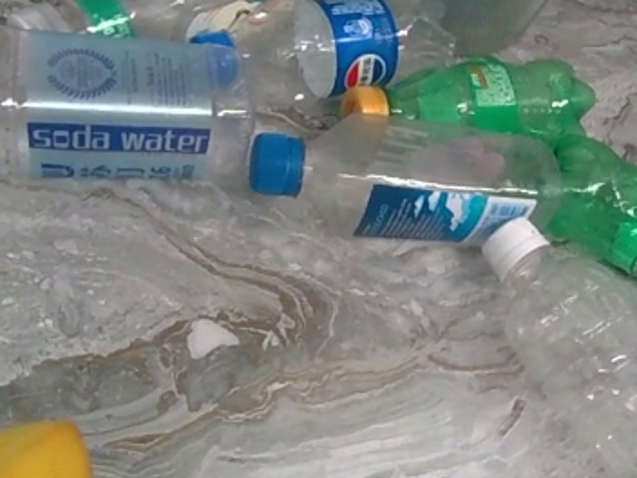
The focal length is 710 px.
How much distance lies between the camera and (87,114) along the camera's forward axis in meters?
0.318

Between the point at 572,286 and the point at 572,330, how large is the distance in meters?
0.020

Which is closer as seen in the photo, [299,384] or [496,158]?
[299,384]

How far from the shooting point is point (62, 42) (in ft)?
1.085

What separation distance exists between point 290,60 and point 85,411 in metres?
0.207

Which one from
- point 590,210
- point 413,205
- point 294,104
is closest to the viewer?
point 413,205

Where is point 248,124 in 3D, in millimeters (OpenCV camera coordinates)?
(-33, -55, 347)

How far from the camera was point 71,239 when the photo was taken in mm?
340

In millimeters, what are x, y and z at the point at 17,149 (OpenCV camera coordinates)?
(-129, -39, 327)

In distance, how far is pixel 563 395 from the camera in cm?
32.5

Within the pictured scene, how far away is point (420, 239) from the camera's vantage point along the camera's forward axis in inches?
14.75

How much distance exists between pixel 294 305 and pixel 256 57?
0.469 ft

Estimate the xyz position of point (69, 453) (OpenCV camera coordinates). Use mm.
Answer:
(-31, 27, 98)

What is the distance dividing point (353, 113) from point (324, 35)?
54 mm

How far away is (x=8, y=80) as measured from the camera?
0.314m

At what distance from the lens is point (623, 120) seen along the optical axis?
51.3 cm

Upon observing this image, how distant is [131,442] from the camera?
0.969ft

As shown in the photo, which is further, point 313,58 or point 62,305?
point 313,58

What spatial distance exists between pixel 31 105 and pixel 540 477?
0.909ft

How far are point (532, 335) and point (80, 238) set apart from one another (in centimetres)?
21.5

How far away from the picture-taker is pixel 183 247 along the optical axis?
1.157ft

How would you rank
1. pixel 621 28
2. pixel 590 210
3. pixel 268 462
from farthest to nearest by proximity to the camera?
pixel 621 28 → pixel 590 210 → pixel 268 462

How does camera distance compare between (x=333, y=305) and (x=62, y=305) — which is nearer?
(x=62, y=305)
